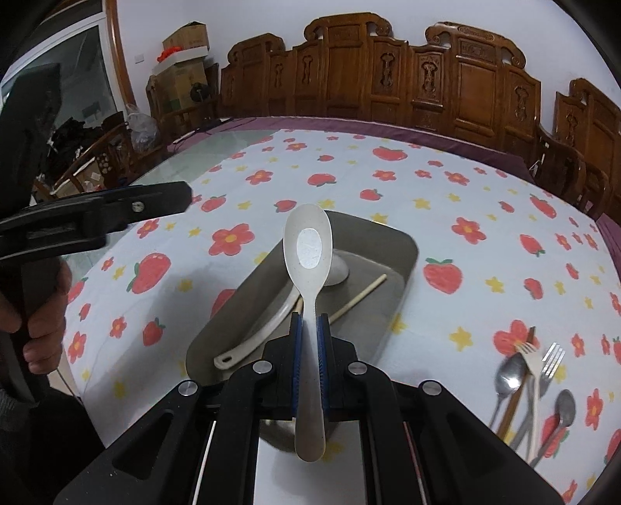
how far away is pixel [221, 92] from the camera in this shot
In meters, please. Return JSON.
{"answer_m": 1.467}

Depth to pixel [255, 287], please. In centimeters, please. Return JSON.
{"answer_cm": 21.2}

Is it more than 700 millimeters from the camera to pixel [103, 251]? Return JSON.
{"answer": false}

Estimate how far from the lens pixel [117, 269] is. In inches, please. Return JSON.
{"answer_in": 12.4}

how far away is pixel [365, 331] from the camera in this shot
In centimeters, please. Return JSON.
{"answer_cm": 21.0}

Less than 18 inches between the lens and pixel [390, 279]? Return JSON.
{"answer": true}

